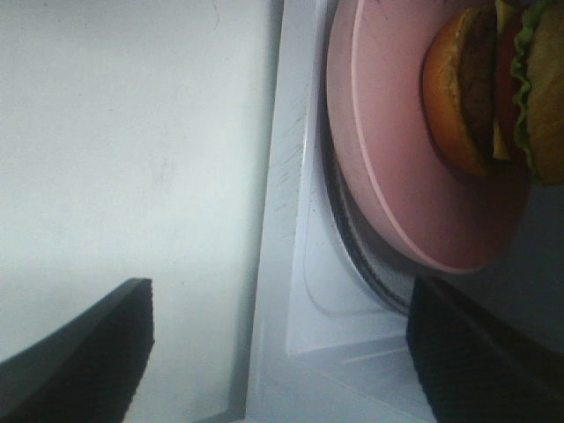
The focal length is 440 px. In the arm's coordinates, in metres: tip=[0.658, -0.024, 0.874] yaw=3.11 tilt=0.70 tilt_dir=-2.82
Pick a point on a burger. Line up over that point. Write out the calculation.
Burger: at (485, 87)
Going straight down, the gripper lands at: (119, 229)
Gap right in the picture ~ 0.175 m
Gap up in the picture ~ 0.074 m
Picture right, in the arm's axes = (cos(yaw), sin(yaw)) = (cos(3.11), sin(3.11)) = (-1.000, 0.032)
Picture up, in the arm's axes = (-sin(yaw), cos(yaw)) = (-0.032, -1.000)
Move = gap right * picture right + gap up * picture up = 0.175 * (-1.000, 0.032) + 0.074 * (-0.032, -1.000) = (-0.177, -0.068) m
New position = tip + move = (0.658, -0.024) + (-0.177, -0.068) = (0.481, -0.092) m
Length of the move = sqrt((-0.177)**2 + (-0.068)**2) = 0.190 m
Lined up before the move (within 0.02 m)? 0.190 >= 0.02, so no
